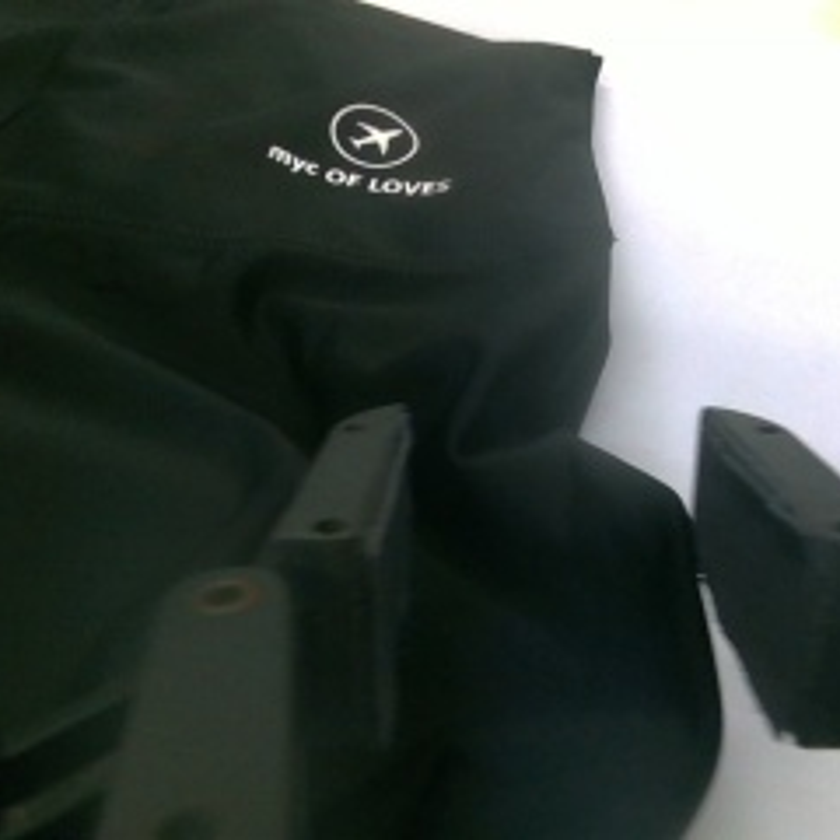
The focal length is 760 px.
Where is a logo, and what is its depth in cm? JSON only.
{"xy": [376, 138], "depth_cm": 19.1}
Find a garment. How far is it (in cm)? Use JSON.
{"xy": [148, 232], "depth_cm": 17.1}
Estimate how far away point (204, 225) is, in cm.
17.2
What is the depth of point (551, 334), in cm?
16.0
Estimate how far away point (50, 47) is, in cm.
20.6
